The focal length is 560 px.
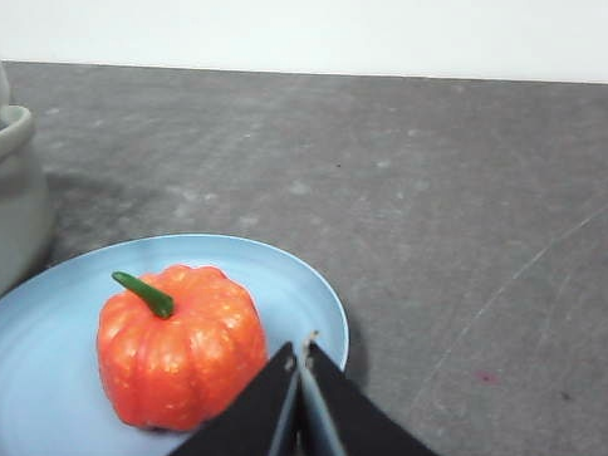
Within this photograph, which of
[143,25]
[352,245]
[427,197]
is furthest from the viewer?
[143,25]

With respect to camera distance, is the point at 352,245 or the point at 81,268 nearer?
the point at 81,268

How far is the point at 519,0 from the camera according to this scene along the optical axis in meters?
0.675

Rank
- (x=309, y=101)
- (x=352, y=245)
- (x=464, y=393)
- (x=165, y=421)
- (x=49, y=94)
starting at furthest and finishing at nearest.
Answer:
(x=49, y=94) → (x=309, y=101) → (x=352, y=245) → (x=464, y=393) → (x=165, y=421)

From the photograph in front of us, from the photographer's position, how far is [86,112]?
67.2cm

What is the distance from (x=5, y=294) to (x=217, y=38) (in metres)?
0.564

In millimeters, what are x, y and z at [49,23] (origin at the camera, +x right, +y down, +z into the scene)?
(-377, -303, 852)

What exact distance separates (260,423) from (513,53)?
2.345 feet

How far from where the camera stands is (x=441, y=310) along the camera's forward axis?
336 mm

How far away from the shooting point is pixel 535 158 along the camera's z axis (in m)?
0.510

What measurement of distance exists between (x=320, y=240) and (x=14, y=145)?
0.208 m

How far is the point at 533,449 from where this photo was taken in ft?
0.825

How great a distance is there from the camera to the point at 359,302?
0.347 metres

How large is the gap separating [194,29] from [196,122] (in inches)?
9.18

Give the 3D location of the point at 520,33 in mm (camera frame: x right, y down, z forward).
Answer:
(260, -233, 692)

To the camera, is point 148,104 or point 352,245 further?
point 148,104

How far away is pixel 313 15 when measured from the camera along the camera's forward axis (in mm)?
748

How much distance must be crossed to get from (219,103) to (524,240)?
0.414m

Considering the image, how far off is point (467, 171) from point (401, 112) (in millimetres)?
160

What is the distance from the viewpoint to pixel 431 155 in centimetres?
52.9

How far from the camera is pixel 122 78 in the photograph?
792mm

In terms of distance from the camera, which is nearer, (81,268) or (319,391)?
(319,391)

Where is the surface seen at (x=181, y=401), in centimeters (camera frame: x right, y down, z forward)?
(-5.2, 7.4, 23.9)
